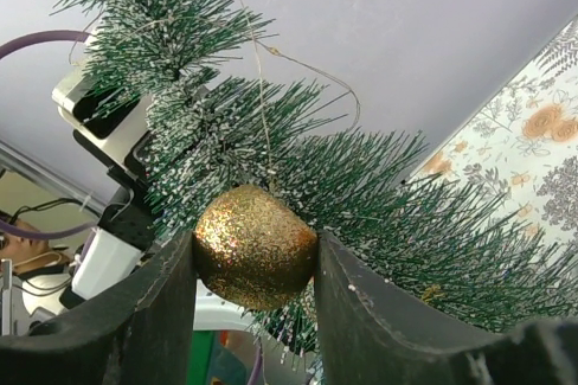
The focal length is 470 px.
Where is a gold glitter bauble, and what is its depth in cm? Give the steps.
Location: (256, 248)
Edge pixels: (222, 298), (283, 205)
Apparent span = sqrt((283 - 222)**2 + (298 - 205)**2) = 111 px
Actual span ~ 3.2 cm
Distance = focal length * actual span / apparent span = 470 * 3.2 / 111 = 13.5 cm
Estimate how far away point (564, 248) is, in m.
0.395
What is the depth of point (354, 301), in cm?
9.1
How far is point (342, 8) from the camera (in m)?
0.663
